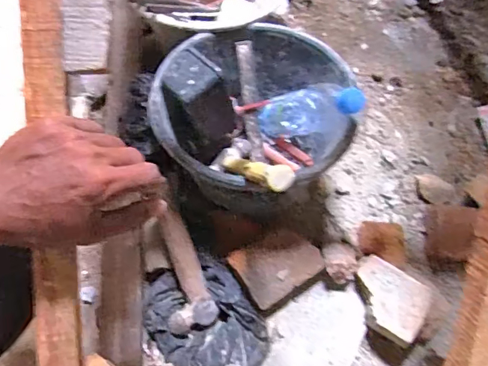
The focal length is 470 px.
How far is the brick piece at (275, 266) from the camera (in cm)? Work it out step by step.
Edges: (249, 295), (319, 249)
Actual size ≈ 12.0 cm
Size in pixels = √((319 - 249)² + (295 - 249)²) = 84 px
Depth = focal length · actual size / size in pixels = 470 · 12.0 / 84 = 67.1 cm
